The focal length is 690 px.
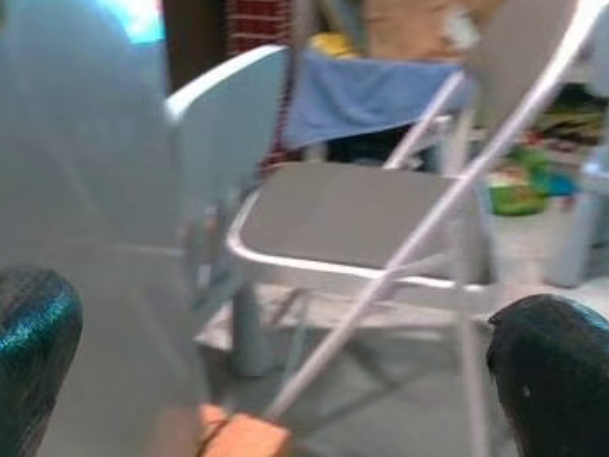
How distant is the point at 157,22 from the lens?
65.8 centimetres

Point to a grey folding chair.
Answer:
(388, 228)

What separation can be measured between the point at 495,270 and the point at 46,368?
888mm

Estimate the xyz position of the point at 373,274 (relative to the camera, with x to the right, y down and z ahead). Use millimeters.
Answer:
(87, 61, 891)

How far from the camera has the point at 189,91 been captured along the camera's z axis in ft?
2.793

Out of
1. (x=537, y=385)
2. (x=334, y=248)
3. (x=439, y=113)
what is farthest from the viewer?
(x=439, y=113)

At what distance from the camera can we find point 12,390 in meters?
0.071

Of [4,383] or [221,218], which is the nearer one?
[4,383]

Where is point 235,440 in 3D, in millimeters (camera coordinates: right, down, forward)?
(-92, 284, 883)

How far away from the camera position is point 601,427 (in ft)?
0.258

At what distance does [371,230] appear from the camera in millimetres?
985

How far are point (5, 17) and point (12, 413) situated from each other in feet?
1.433

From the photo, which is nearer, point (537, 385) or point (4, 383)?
point (4, 383)

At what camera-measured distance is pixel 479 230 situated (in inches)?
39.14

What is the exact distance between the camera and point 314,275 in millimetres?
904

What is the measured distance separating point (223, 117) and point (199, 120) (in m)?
0.067

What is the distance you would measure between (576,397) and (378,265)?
0.828m

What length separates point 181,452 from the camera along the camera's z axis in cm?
79.7
